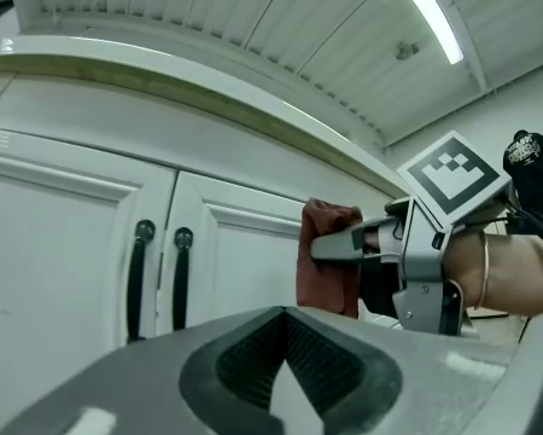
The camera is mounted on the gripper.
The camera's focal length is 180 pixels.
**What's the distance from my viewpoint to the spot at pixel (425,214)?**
About 10.1 centimetres

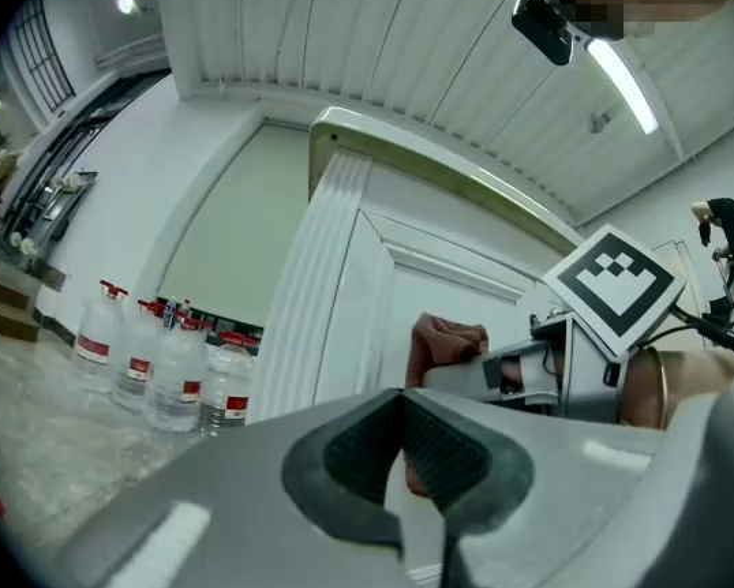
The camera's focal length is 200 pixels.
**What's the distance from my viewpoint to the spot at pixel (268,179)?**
About 159.3 centimetres

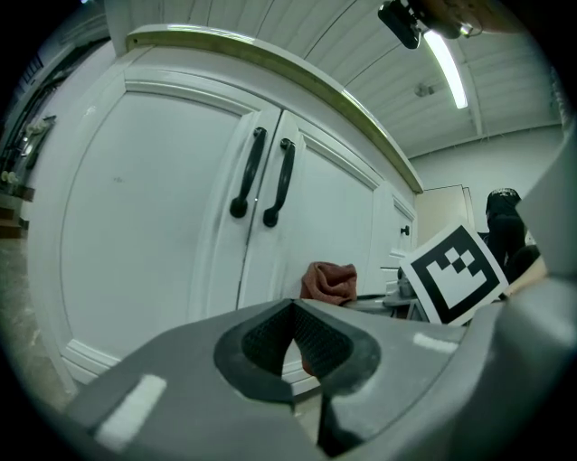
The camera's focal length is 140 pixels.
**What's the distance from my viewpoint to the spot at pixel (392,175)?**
About 33.4 centimetres

